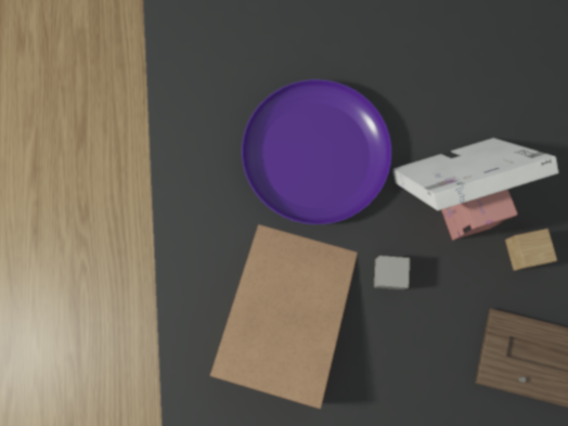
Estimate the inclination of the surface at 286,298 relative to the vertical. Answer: 73°.
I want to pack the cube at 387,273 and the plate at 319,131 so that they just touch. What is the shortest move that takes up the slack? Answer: 5.6 cm.
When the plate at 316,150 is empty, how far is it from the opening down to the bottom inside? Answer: 2.1 cm.
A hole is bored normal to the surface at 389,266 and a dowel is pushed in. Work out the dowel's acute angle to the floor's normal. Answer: 0°.
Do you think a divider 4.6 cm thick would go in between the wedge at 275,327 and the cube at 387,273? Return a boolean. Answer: False
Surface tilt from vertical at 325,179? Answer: 90°.
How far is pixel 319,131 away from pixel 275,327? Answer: 24.6 cm.
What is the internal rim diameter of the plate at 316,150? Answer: 17.6 cm.
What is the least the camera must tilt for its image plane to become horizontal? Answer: 10°.
